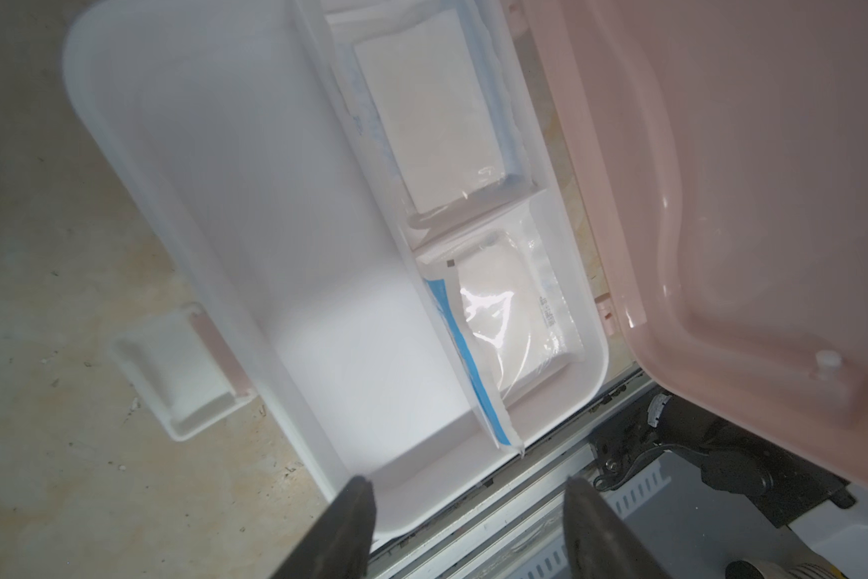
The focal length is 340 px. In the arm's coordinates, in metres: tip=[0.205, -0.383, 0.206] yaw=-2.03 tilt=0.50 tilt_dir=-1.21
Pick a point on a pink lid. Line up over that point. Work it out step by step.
Pink lid: pixel (743, 97)
Where the gripper would land: (400, 381)
Error right in the picture ≈ 0.103 m
Error up in the picture ≈ 0.110 m
Picture right, in the arm's axes = (cos(yaw), sin(yaw)) = (cos(-2.03), sin(-2.03)) = (-0.443, -0.896)
Picture up, in the arm's axes = (-sin(yaw), cos(yaw)) = (0.896, -0.443)
Move = error right × picture right + error up × picture up = 0.103 × (-0.443, -0.896) + 0.110 × (0.896, -0.443) = (0.053, -0.141) m
Target = tip + move = (0.205, -0.383) + (0.053, -0.141) = (0.258, -0.524) m
Length of the move = √(0.053² + (-0.141)²) = 0.151 m
Lined up before moving (within 0.02 m)? 0.151 ≥ 0.02, so no
